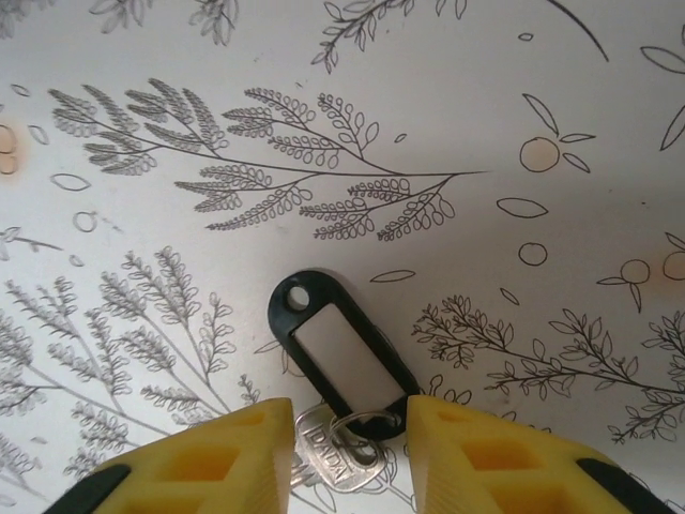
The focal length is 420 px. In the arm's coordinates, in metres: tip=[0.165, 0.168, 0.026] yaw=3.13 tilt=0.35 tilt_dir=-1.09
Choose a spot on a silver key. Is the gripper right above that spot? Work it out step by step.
Silver key: at (337, 459)
Spot straight below the gripper: (359, 387)
Offset right in the picture ≈ -0.007 m
Offset up in the picture ≈ -0.022 m
Picture right, in the arm's axes = (cos(yaw), sin(yaw)) = (cos(3.13), sin(3.13)) = (-1.000, 0.012)
Picture up, in the arm's axes = (-sin(yaw), cos(yaw)) = (-0.012, -1.000)
Move = offset right × picture right + offset up × picture up = -0.007 × (-1.000, 0.012) + (-0.022) × (-0.012, -1.000) = (0.007, 0.022) m
New position = tip + move = (0.165, 0.168) + (0.007, 0.022) = (0.172, 0.190) m
Distance to move = √(0.007² + 0.022²) = 0.023 m
Lined up (within 0.02 m)? 0.023 ≥ 0.02, so no
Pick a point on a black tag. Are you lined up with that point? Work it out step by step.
Black tag: at (343, 348)
Spot straight below the gripper: (359, 387)
Offset right in the picture ≈ -0.004 m
Offset up in the picture ≈ 0.010 m
Picture right, in the arm's axes = (cos(yaw), sin(yaw)) = (cos(3.13), sin(3.13)) = (-1.000, 0.012)
Picture up, in the arm's axes = (-sin(yaw), cos(yaw)) = (-0.012, -1.000)
Move = offset right × picture right + offset up × picture up = -0.004 × (-1.000, 0.012) + 0.010 × (-0.012, -1.000) = (0.004, -0.010) m
New position = tip + move = (0.165, 0.168) + (0.004, -0.010) = (0.169, 0.158) m
Distance to move = √(0.004² + (-0.010)²) = 0.011 m
Lined up (within 0.02 m)? 0.011 < 0.02, so yes
